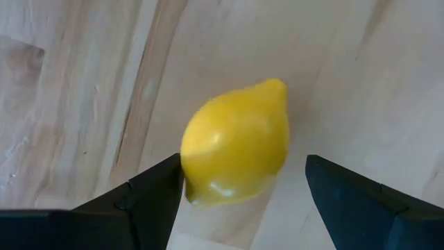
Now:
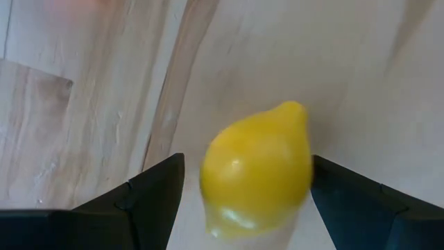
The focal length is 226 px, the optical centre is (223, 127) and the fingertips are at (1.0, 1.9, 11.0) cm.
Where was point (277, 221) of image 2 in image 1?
[255, 189]
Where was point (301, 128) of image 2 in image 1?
[281, 106]
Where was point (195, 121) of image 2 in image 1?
[175, 95]
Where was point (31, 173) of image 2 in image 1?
[2, 147]
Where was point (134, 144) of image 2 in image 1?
[113, 117]
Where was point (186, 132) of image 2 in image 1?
[166, 106]
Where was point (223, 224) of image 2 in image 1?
[203, 193]
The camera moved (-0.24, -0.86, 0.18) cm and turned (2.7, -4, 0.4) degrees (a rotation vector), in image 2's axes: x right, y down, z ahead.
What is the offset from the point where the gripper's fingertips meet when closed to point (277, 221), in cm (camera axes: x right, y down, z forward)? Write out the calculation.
In image 1: (255, 189)
Lens distortion: small
Without the rotation = (255, 189) rotated by (-2.7, 4, -0.4) degrees = (272, 201)
Shift in y = 201 − 221 = -20 px
Pixels from centre = 201 − 127 = 74 px
Depth = (focal length × move down − pixels from centre × move ahead) / shift = (226 × (-0.86) − 74 × 0.18) / (-20) = (-194.36 − 13.32) / (-20) = -207.68 / (-20) = 10.4 cm
Right of the camera = (x − centre x) × depth / focal length = (277 − 223) × 10.4 / 226 = 2.5 cm
Down from the camera = (y − centre y) × depth / focal length = (221 − 127) × 10.4 / 226 = 4.3 cm
From the fingertips = (right, down, depth) − fingertips = (2.5, 4.3, 10.4) − (1.0, 1.9, 11.0) = (1.5, 2.4, -0.6) cm
If I closed now, would that point be between the fingertips? no
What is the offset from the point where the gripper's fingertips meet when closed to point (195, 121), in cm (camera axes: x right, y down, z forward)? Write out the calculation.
In image 1: (175, 95)
Lens distortion: small
Without the rotation = (175, 95) rotated by (-2.7, 4, -0.4) degrees = (191, 106)
Shift in y = 106 − 121 = -15 px
Pixels from centre = 106 − 127 = -21 px
Depth = (focal length × move down − pixels from centre × move ahead) / shift = (226 × (-0.86) − (-21) × 0.18) / (-15) = (-194.36 − (-3.78)) / (-15) = -190.58 / (-15) = 12.7 cm
Right of the camera = (x − centre x) × depth / focal length = (195 − 223) × 12.7 / 226 = -1.6 cm
Down from the camera = (y − centre y) × depth / focal length = (121 − 127) × 12.7 / 226 = -0.3 cm
From the fingertips = (right, down, depth) − fingertips = (-1.6, -0.3, 12.7) − (1.0, 1.9, 11.0) = (-2.6, -2.2, 1.7) cm
If I closed now, would that point be between the fingertips? no
